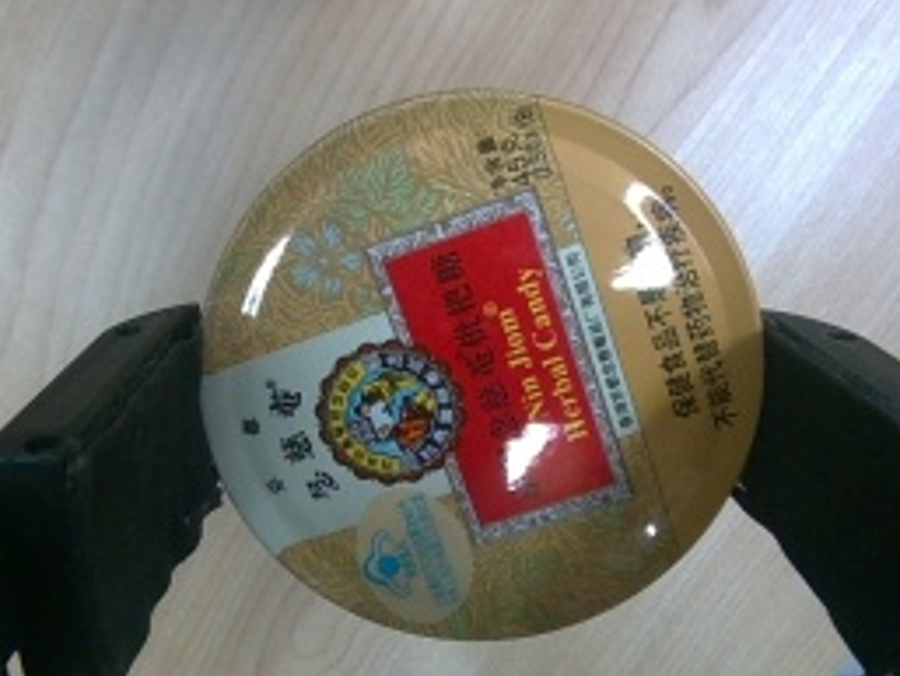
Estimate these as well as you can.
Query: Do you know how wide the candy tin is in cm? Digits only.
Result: 6.7
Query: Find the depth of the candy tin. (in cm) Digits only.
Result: 8.9
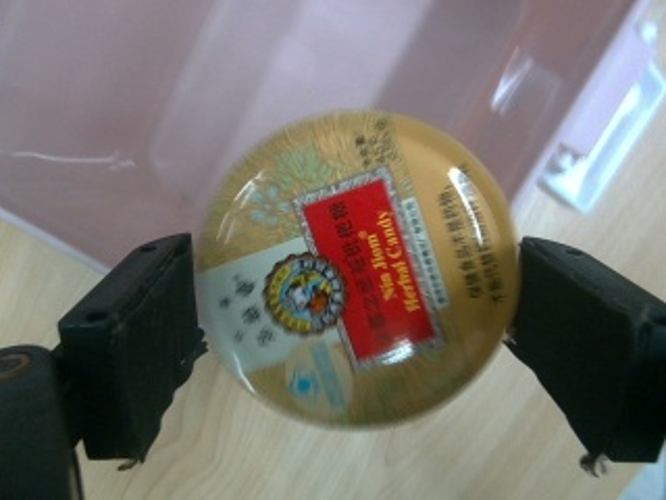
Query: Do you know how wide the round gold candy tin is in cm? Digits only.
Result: 6.6
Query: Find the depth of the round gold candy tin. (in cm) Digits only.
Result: 9.2
